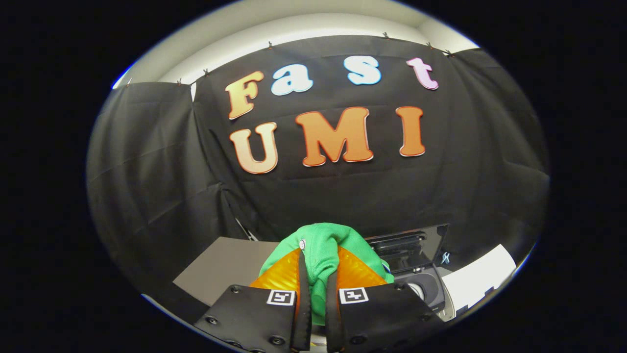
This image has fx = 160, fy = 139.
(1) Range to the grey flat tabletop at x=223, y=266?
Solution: Looks like 36.1 cm.
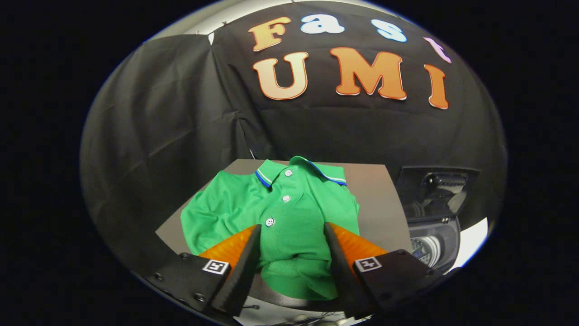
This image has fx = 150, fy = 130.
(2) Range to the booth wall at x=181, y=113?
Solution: Looks like 58.0 cm.
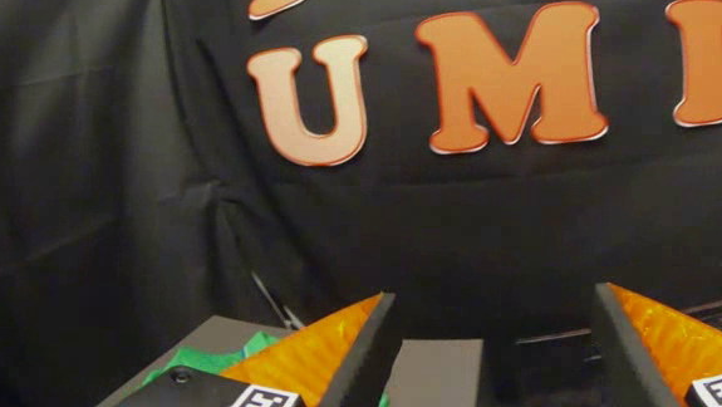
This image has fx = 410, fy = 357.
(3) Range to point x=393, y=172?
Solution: Looks like 97.8 cm.
